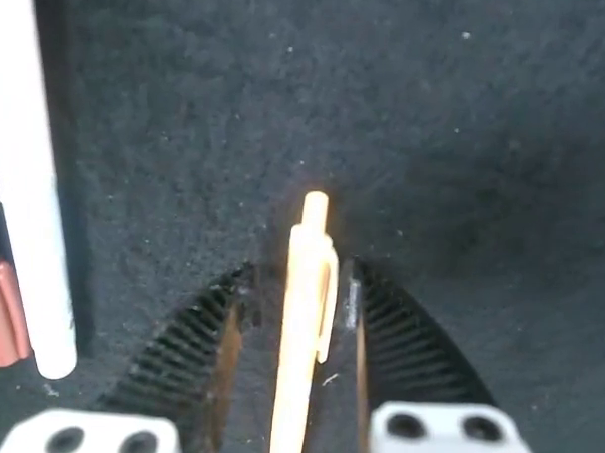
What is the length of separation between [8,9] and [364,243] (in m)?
0.10

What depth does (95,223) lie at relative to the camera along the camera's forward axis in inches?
4.82

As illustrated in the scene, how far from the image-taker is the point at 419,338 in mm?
100

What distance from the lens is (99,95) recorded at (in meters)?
0.10

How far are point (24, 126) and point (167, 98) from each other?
32 millimetres

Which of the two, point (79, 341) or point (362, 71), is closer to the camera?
point (362, 71)

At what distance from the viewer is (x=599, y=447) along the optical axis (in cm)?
15.9

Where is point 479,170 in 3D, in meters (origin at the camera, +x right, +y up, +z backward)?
(0.042, 0.013, -0.110)

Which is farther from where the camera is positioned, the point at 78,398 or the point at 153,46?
the point at 78,398

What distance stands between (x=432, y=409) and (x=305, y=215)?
0.182 ft

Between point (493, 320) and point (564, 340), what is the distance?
0.074 ft

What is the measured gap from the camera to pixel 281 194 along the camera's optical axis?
115 mm

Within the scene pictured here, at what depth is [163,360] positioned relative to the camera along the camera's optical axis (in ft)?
0.31

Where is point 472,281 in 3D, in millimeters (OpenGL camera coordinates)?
(46, -15, -126)

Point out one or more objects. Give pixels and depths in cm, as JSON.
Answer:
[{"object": "orange pen", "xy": [306, 322], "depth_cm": 12.6}, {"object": "white pen", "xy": [33, 183], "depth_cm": 10.7}]

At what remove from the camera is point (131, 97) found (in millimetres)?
104

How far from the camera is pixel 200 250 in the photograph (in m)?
0.13
